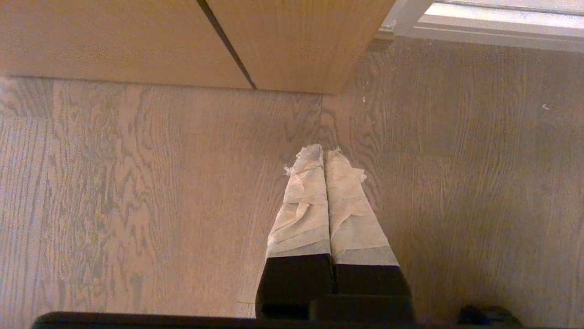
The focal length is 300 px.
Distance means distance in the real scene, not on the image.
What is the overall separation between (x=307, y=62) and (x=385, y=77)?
9.64 inches

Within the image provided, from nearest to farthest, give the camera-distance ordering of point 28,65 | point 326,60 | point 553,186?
point 326,60, point 28,65, point 553,186

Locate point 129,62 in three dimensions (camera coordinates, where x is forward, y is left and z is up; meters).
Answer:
(0.431, 0.237, 0.156)

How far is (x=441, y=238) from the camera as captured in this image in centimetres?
57.9

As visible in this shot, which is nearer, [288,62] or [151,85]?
[288,62]

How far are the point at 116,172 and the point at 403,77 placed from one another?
1.932 ft

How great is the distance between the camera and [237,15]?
26.9 cm

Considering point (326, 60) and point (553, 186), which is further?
point (553, 186)

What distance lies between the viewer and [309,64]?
389mm

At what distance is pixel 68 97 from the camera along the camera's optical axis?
57.8 centimetres

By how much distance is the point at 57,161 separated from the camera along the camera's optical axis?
58.4 cm

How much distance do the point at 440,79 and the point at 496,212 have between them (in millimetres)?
282

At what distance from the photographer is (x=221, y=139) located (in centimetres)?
57.7

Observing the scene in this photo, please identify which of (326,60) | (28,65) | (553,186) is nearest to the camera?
(326,60)

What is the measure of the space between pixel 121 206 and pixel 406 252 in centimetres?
57.0

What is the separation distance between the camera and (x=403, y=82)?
1.865ft

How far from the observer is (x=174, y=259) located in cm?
58.8

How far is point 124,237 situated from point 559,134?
87.4cm

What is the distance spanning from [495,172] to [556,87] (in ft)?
0.65

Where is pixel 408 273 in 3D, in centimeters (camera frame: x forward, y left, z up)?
(58.6, -23.1, -20.7)

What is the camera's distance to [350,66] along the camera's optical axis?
0.39 metres

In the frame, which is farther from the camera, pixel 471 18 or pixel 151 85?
pixel 151 85

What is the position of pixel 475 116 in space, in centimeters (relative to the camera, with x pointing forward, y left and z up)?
(56.9, -35.3, 10.2)
